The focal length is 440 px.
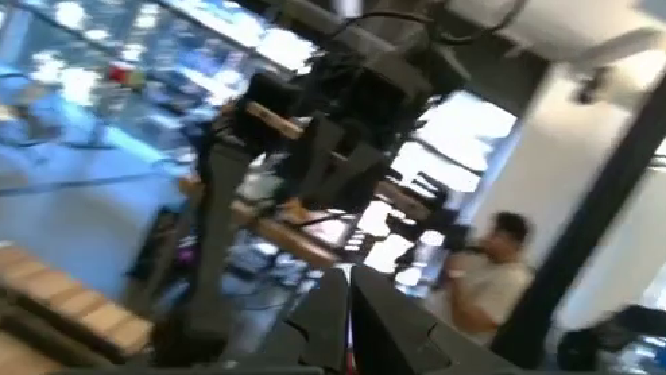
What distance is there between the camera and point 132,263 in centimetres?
247.9

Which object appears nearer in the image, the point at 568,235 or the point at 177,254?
the point at 568,235

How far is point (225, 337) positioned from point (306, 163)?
13.25 inches

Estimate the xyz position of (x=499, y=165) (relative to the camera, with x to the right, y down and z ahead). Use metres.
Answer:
(1.587, -0.208, 4.270)

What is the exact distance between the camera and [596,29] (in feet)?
12.274

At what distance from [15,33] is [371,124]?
5.381 m

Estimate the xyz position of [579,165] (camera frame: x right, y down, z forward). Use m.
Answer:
(2.242, -0.198, 4.094)

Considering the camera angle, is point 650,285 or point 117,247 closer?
point 117,247

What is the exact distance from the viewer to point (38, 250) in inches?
88.77

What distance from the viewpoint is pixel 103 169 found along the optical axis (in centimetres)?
401.9

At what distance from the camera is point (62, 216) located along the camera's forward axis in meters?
2.755

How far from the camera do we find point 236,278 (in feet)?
9.133

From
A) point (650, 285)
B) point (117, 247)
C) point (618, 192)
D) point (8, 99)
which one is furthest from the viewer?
point (650, 285)

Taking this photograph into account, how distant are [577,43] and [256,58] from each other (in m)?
2.954

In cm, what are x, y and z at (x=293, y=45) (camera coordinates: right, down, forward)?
(-39.7, -139.3, 435.6)

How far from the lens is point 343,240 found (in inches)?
84.55

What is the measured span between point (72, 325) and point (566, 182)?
14.128 feet

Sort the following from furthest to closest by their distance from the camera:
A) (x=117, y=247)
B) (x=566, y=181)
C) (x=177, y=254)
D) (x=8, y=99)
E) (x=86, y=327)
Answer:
1. (x=566, y=181)
2. (x=8, y=99)
3. (x=117, y=247)
4. (x=177, y=254)
5. (x=86, y=327)

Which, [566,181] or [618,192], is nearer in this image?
[618,192]

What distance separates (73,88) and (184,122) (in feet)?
3.871

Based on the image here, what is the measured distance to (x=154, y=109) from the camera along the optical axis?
4323 millimetres

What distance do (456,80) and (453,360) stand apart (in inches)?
14.28

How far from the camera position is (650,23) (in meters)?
3.447
